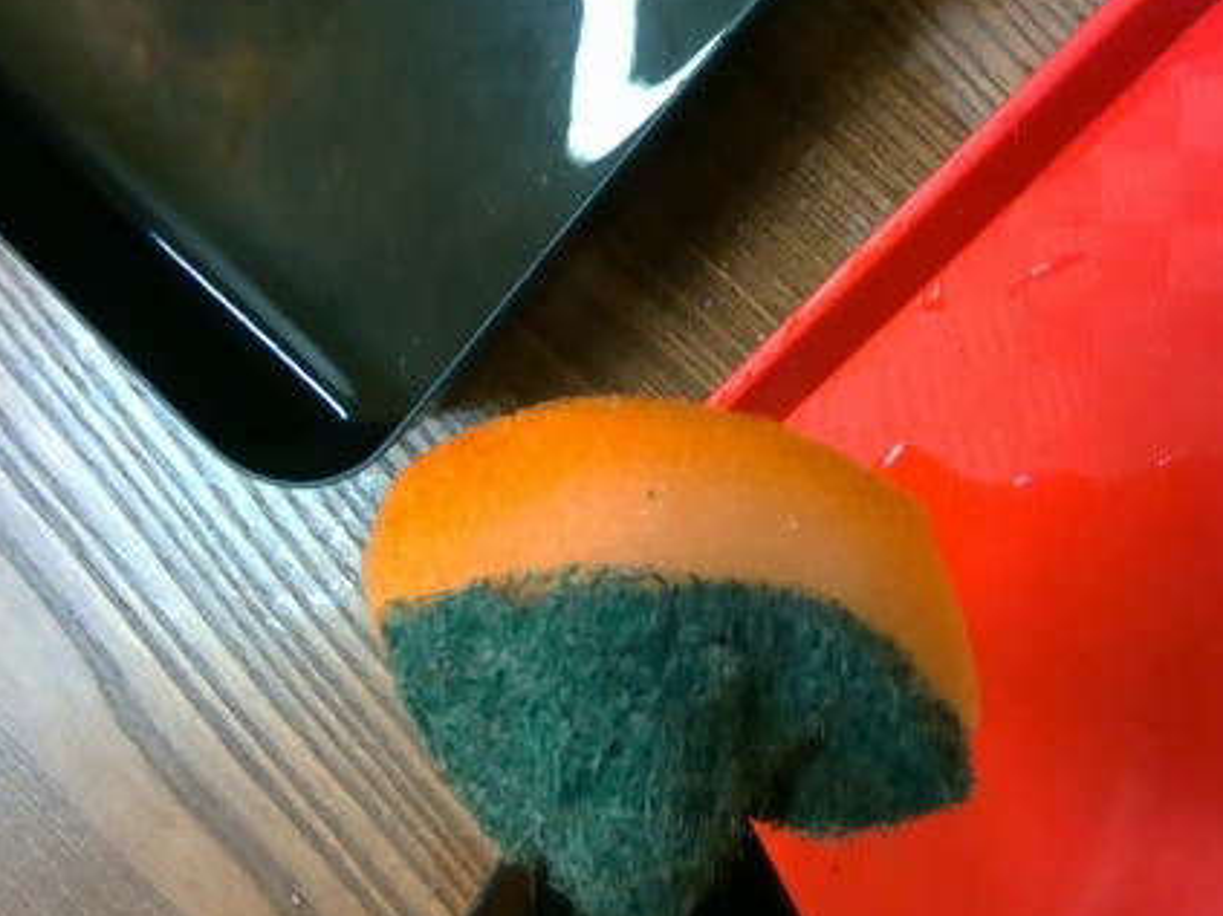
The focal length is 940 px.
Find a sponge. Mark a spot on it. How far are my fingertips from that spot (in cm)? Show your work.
Where the fingertips would meet: pixel (630, 814), depth ~ 9.5 cm
Sponge: pixel (654, 582), depth ~ 7.1 cm
Forward = object depth - fingertip depth = 7.1 - 9.5 = -2.4 cm
Right of the fingertips ~ 0.2 cm
Down from the fingertips ~ -2.6 cm
Distance = sqrt(forward**2 + right**2 + down**2) = sqrt((-2.4)**2 + 0.2**2 + (-2.6)**2) = 3.5 cm
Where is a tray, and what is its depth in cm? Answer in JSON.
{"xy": [1181, 345], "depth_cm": 17.2}
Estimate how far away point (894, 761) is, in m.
0.08
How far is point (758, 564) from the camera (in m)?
0.07
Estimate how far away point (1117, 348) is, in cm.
17.4
